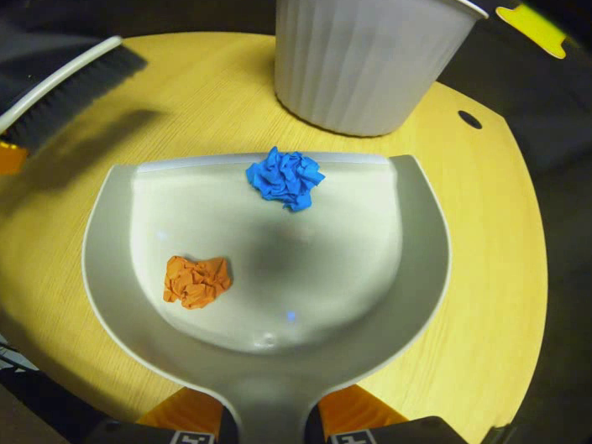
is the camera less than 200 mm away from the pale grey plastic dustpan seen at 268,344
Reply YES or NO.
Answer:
YES
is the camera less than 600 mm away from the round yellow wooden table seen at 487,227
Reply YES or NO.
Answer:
YES
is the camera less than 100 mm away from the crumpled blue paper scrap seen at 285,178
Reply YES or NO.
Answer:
NO
